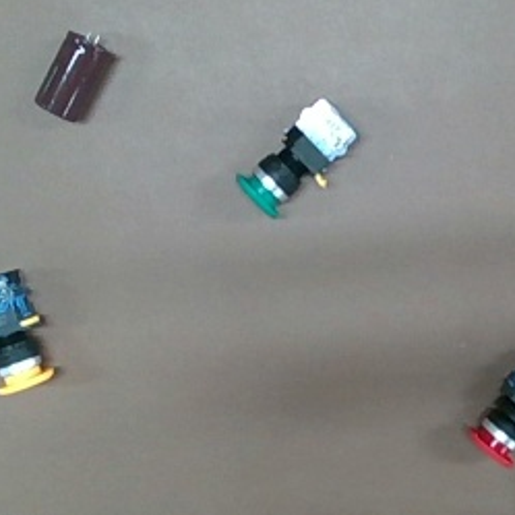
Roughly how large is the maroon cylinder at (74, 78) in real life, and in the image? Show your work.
Actual size ≈ 5.4 cm
Opposite edges: (57, 113), (96, 36)
Size in the image = √((96 - 57)² + (113 - 36)²) = 86 px
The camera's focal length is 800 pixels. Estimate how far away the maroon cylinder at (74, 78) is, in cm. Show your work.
Depth = focal length · actual size / size in the image = 800 · 5.4 / 86 = 50.2 cm
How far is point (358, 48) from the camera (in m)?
0.514
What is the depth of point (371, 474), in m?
0.560
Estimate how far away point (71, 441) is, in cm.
56.4
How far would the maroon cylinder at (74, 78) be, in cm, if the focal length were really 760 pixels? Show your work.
Depth = focal length · actual size / size in the image = 760 · 5.4 / 86 = 47.7 cm
